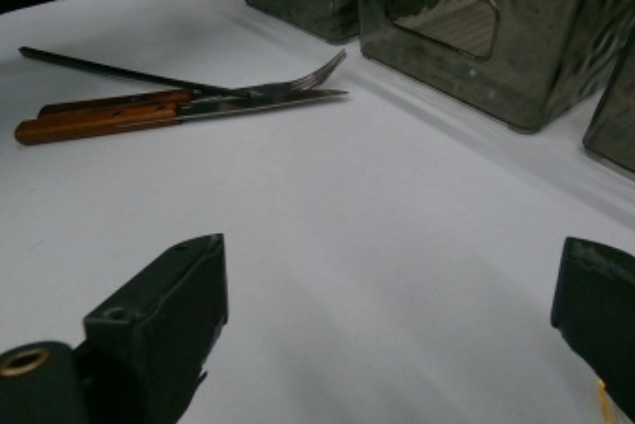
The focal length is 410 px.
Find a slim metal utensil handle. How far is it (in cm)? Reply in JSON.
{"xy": [30, 53], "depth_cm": 34.3}
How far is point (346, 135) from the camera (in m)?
0.236
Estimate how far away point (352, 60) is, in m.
0.299
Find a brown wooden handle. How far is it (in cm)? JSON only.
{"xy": [58, 126], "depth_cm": 24.5}
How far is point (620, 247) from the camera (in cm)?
16.9
